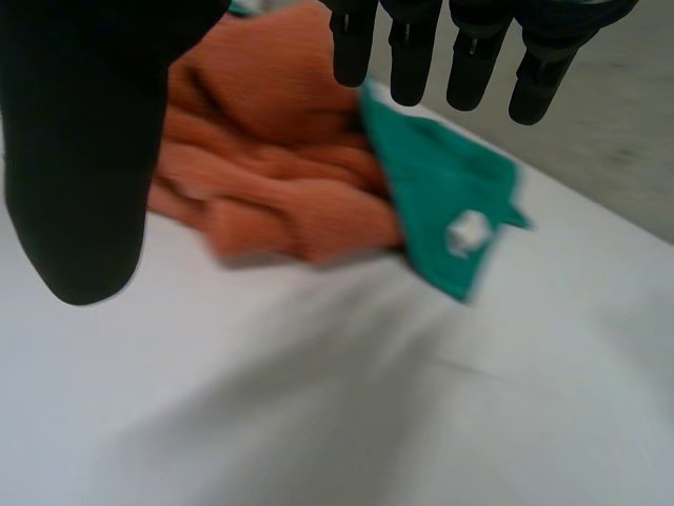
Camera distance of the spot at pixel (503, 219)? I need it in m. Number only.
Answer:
0.372
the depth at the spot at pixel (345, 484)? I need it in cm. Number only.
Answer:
16.5
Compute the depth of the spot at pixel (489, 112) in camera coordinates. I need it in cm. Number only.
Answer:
71.1
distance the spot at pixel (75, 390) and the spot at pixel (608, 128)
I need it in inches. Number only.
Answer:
27.6
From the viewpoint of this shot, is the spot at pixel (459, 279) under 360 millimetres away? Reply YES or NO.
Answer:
YES.
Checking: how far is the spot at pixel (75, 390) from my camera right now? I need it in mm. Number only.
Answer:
165
